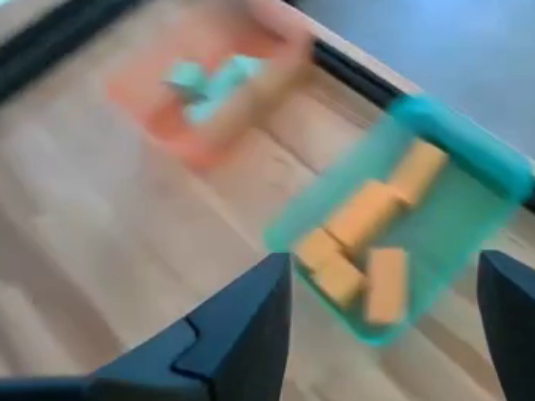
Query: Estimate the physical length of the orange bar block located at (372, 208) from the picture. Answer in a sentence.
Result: I'd put the orange bar block located at (372, 208) at 6cm.
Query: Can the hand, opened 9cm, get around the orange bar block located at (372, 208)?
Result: yes
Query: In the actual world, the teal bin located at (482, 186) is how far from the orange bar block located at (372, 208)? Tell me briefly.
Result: Around 10cm.
